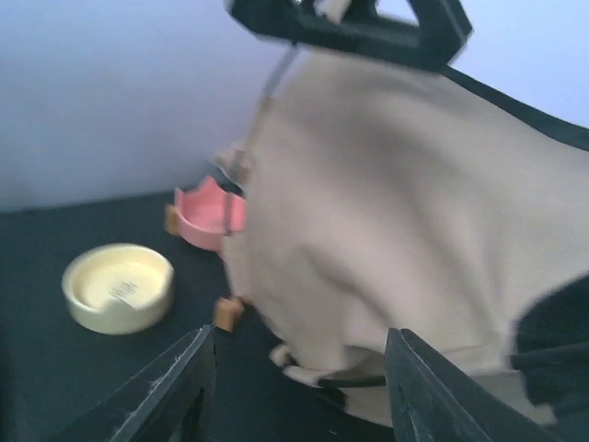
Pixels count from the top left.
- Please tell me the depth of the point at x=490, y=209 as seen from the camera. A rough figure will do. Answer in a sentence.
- Measured from the camera, the point at x=490, y=209 is 21 cm away.
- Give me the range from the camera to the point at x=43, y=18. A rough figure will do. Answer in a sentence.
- From where the picture was taken, the point at x=43, y=18 is about 53 cm away.
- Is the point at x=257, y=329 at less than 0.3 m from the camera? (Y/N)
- N
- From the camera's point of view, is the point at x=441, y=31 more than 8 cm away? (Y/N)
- Y
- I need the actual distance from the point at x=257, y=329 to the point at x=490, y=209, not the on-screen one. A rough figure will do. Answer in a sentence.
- The point at x=490, y=209 lies at a distance from the point at x=257, y=329 of about 35 cm.
